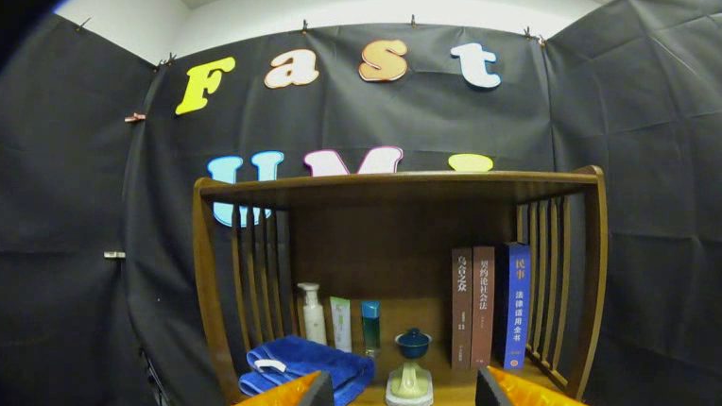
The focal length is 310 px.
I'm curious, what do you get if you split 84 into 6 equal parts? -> 14 in each part
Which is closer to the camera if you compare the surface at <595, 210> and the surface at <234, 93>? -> The surface at <595, 210>.
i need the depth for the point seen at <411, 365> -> About 42.0cm from the camera.
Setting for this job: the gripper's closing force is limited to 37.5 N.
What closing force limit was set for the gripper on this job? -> The closing force limit is 37.5 N.
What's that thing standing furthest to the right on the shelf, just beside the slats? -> It's a thick blue book with Chinese writing on its spine.
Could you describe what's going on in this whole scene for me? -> A wooden shelf with slatted sides holds toiletries, a folded blue cloth, a small lidded pot and some thick books. Behind it hang dark sheets decorated with big colourful letters, and the tips of a gripper reach in from the bottom edge.
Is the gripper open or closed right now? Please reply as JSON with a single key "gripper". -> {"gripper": "open"}
